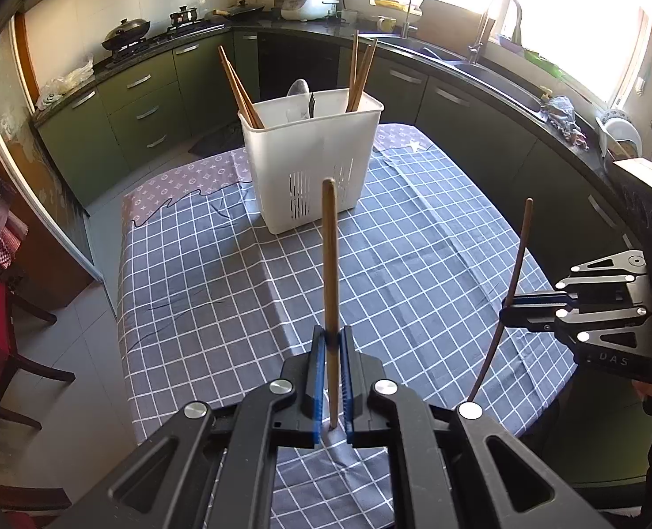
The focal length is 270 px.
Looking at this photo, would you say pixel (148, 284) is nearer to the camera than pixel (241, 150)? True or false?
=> true
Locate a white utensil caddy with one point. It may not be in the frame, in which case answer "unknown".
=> (316, 156)
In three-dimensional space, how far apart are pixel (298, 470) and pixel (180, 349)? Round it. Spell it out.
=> eighteen centimetres
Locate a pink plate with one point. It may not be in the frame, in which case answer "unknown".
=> unknown
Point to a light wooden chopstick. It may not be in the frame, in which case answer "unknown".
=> (330, 262)
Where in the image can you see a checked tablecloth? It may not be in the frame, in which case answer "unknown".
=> (422, 253)
